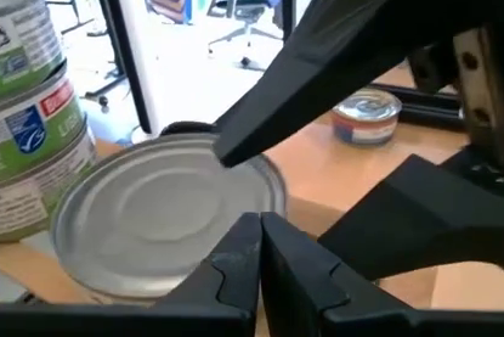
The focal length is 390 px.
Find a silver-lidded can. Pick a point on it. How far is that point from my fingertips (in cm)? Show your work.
Where the fingertips would meet: at (259, 230), depth ≈ 11.0 cm
Silver-lidded can: at (363, 117), depth ≈ 48.8 cm
Forward = object depth − fingertip depth = 48.8 − 11.0 = 37.8 cm
Right of the fingertips ≈ 16.5 cm
Down from the fingertips ≈ -7.5 cm
Straight-line distance = √(forward² + right² + down²) = √(37.8² + 16.5² + (-7.5)²) = 41.9 cm
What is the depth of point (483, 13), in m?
0.094
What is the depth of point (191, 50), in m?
3.143
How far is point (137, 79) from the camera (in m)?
2.050
